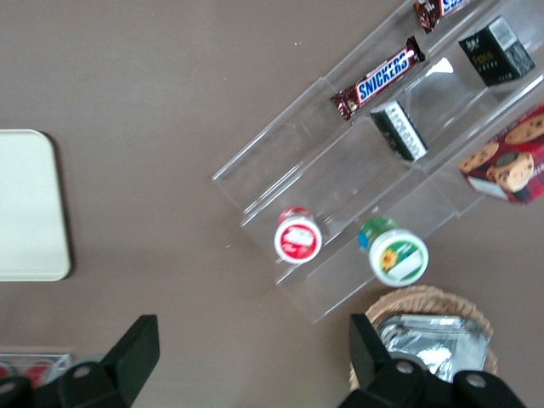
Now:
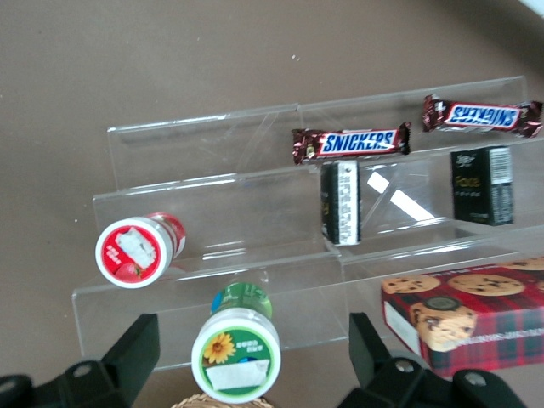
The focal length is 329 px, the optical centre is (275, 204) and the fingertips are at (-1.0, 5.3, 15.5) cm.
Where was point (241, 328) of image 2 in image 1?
[393, 242]
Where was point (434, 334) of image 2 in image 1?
[510, 182]
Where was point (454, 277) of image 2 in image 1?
[507, 135]
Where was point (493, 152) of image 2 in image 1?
[492, 27]
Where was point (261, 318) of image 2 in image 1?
[400, 230]
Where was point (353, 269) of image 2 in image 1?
[434, 169]
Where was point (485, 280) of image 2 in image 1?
[531, 125]
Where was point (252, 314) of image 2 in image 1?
[395, 231]
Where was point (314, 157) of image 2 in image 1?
[357, 108]
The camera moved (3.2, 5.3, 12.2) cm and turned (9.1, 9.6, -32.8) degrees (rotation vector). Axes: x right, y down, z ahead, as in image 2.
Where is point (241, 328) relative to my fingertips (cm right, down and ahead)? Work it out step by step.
Same point in image 1: (393, 242)
Lens distortion: small
Corrected for the turn = (393, 242) rotated by (-9.1, -9.6, 32.8) degrees = (287, 335)
Disparity in x = 287 - 241 = 46 px
Pixels from centre = 287 - 275 = 12 px
Depth = (focal length * move right - pixels from centre * move ahead) / disparity = (329 * 3.2 - 12 * 12.2) / 46 = (1052.8 - 146.4) / 46 = 906.4 / 46 = 19.7 cm
Right of the camera = (x - centre x) * depth / focal length = (241 - 275) * 19.7 / 329 = -2.0 cm
Down from the camera = (y - centre y) * depth / focal length = (328 - 204) * 19.7 / 329 = 7.4 cm
Offset = (right, down, depth) - fingertips = (-2.0, 7.4, 19.7) - (-1.0, 5.3, 15.5) = (-1.0, 2.1, 4.2) cm
Between the fingers? no
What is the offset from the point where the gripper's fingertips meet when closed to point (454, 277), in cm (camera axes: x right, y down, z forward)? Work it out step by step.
Same point in image 1: (507, 135)
Lens distortion: small, but the point shifts too little to triangulate reliably
Depth by eye: about 26.7 cm
Right of the camera = (x - centre x) * depth / focal length = (454 - 275) * 26.7 / 329 = 14.5 cm
Down from the camera = (y - centre y) * depth / focal length = (277 - 204) * 26.7 / 329 = 5.9 cm
Offset = (right, down, depth) - fingertips = (14.5, 5.9, 26.7) - (-1.0, 5.3, 15.5) = (15.5, 0.6, 11.2) cm
Between the fingers? no
